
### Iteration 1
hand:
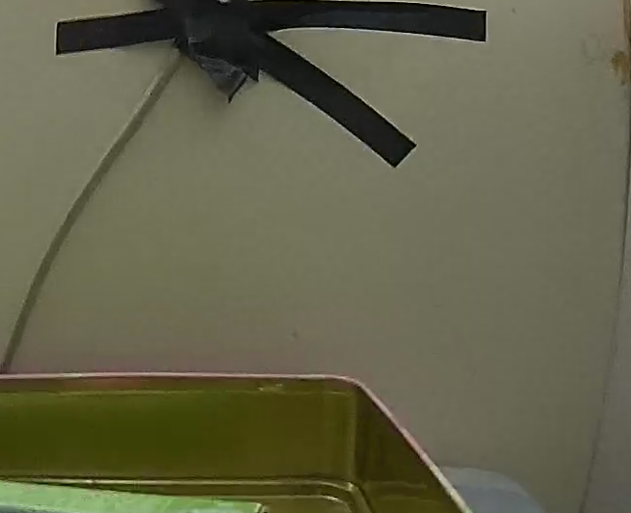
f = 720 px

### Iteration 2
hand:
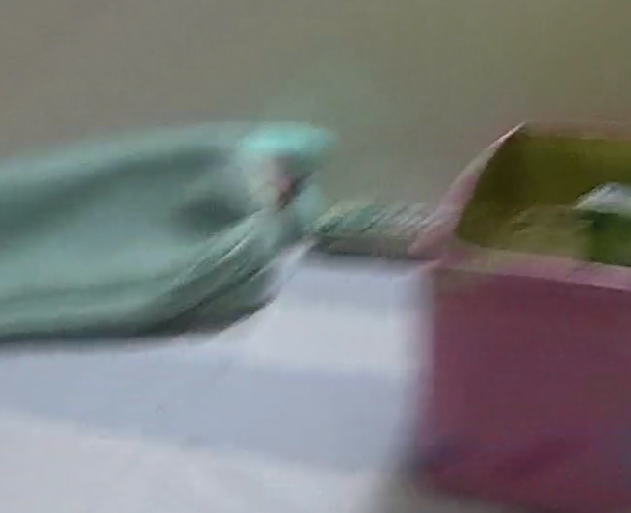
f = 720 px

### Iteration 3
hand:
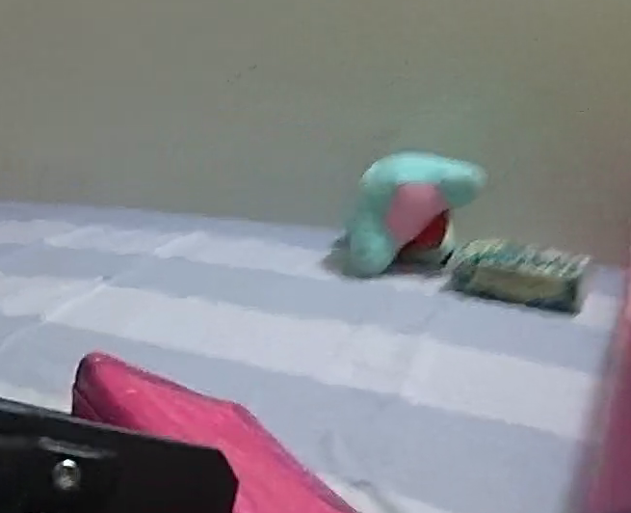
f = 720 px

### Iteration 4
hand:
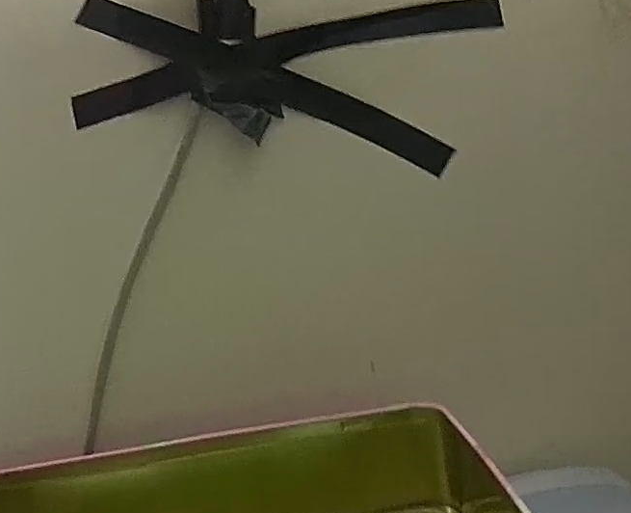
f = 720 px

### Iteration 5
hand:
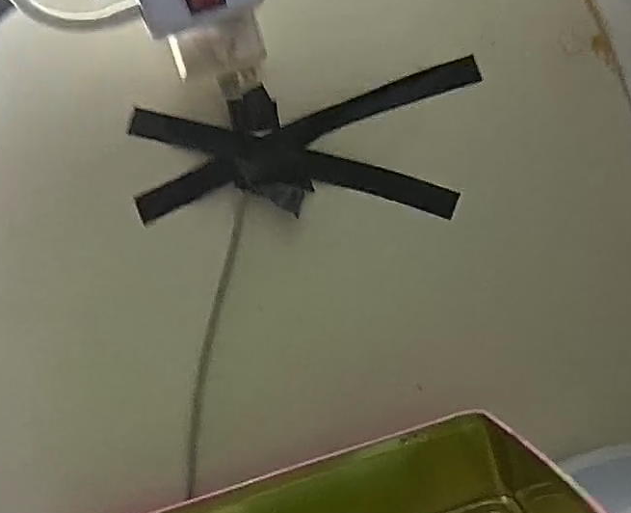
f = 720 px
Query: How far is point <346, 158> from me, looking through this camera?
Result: approximately 44.9 centimeters
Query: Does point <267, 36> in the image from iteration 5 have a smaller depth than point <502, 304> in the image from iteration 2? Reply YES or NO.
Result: NO
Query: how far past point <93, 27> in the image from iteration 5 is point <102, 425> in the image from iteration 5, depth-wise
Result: approximately 6.1 centimeters
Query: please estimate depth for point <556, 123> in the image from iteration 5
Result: approximately 45.9 centimeters
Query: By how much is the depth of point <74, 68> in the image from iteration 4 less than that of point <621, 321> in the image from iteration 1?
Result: 7.2 centimeters
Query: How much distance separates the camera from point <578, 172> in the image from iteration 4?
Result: approximately 39.1 centimeters
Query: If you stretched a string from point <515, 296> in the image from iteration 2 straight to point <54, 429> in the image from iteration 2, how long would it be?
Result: approximately 18.1 centimeters
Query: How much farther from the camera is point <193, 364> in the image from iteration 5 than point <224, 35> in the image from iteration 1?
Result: 7.6 centimeters
